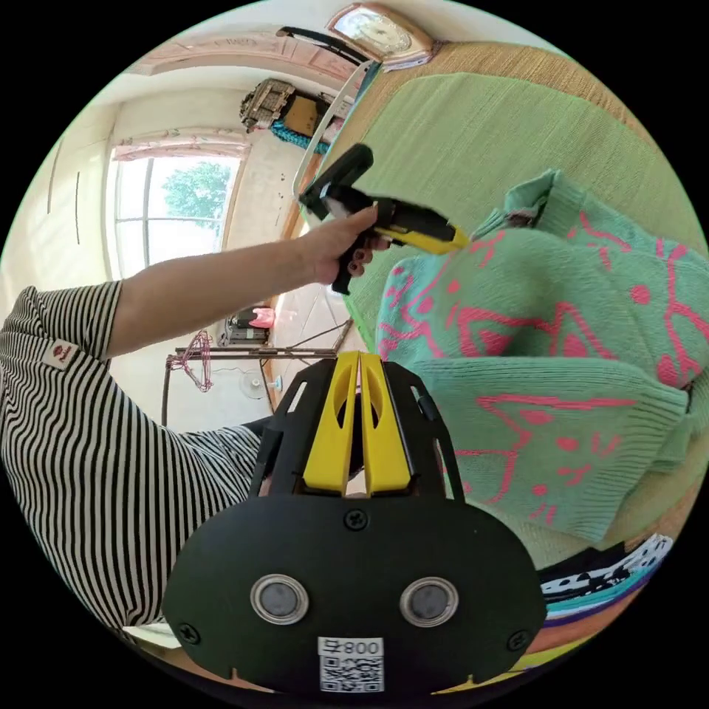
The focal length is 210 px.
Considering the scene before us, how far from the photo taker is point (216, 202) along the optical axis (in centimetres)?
195.3

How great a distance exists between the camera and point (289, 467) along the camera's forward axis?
0.201ft

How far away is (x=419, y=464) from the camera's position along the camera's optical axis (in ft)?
0.209

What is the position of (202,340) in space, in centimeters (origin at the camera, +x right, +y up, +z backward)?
(-76.2, 10.1, -84.4)

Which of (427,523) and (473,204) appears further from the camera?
(473,204)

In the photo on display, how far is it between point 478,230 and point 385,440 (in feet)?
0.927

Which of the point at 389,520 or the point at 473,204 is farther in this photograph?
the point at 473,204

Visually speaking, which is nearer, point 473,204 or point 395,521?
point 395,521

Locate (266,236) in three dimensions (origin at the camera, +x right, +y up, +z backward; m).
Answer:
(-1.371, 1.862, -2.612)

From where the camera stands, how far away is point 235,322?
3238 millimetres

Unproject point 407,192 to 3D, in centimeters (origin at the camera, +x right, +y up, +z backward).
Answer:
(9.3, 31.8, -30.8)

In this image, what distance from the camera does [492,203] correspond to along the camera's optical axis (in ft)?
0.619

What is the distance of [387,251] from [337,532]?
0.408 m

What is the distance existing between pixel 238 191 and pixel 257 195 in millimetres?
264

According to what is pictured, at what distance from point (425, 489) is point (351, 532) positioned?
0.028m

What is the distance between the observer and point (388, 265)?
35.4cm

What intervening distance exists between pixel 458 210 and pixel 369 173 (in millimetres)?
318

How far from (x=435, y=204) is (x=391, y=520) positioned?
389 mm

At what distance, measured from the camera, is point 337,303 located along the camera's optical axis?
5.176 feet

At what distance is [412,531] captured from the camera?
41 mm

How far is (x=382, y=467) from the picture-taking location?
0.064 m
